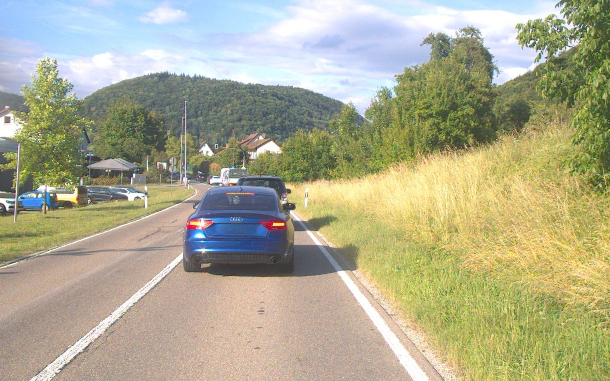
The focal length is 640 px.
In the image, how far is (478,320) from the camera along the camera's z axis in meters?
6.37

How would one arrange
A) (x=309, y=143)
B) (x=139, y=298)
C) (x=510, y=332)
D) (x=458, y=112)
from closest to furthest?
(x=510, y=332), (x=139, y=298), (x=458, y=112), (x=309, y=143)

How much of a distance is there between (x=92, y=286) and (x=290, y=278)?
2.97m

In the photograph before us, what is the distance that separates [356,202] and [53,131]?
17.9m

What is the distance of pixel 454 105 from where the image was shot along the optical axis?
41.1 meters

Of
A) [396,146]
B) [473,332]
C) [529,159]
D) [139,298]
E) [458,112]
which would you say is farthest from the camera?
[458,112]

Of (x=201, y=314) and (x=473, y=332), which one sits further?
(x=201, y=314)

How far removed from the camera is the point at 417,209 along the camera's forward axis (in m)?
16.0

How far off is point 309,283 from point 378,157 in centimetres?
2791

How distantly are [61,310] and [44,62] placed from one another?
30.2 meters

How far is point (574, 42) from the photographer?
1345cm

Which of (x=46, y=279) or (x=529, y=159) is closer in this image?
(x=46, y=279)

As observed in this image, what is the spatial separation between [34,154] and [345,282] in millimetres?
27863

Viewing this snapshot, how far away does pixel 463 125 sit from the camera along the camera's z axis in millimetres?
40616

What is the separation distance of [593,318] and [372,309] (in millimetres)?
2731

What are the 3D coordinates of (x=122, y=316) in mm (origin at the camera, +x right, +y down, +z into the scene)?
(-2035, 1340, 7202)

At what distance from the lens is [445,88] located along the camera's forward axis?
40.4 meters

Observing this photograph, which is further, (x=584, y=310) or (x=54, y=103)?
(x=54, y=103)

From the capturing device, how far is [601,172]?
1407 centimetres

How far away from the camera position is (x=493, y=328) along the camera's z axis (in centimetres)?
601

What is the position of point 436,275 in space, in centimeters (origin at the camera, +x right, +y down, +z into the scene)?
(183, 112, 900)

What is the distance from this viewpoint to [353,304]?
26.4ft

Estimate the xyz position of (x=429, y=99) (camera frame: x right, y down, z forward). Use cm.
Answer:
(769, -535, 3981)
